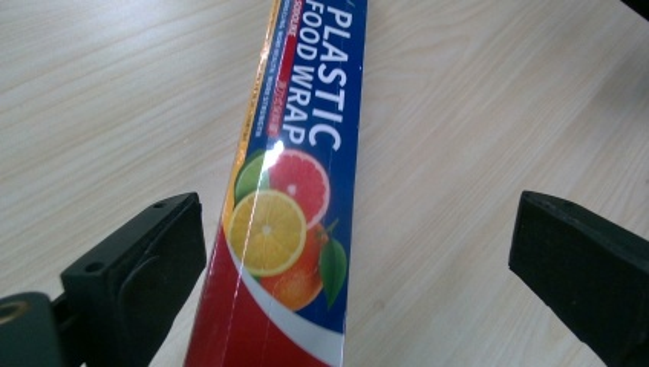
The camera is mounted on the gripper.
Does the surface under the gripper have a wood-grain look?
Yes, the surface has a pale wood-grain look.
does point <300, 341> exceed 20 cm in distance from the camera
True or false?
false
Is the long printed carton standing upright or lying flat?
The carton is lying flat on the surface.
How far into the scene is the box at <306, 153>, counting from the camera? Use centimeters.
13.4
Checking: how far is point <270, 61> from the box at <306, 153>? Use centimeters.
4.9
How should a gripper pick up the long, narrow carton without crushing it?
Grip gently across its narrow sides.
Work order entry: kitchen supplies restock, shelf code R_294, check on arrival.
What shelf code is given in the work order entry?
The shelf code is R_294.
